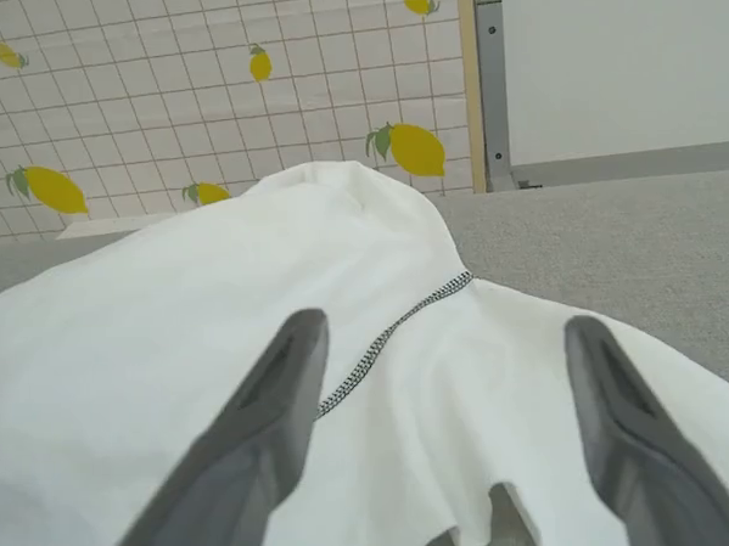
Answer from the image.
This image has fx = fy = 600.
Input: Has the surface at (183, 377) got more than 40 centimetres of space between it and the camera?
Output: no
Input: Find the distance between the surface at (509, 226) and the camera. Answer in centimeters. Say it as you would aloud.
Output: thirty-six centimetres
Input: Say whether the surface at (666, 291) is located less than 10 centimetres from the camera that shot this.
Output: no
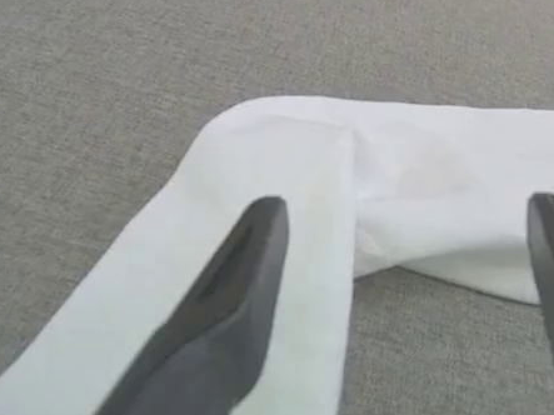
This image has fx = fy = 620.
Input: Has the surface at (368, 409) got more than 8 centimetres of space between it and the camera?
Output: yes
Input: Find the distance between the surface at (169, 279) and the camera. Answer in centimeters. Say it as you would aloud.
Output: sixteen centimetres
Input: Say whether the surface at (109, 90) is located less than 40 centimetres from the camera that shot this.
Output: yes
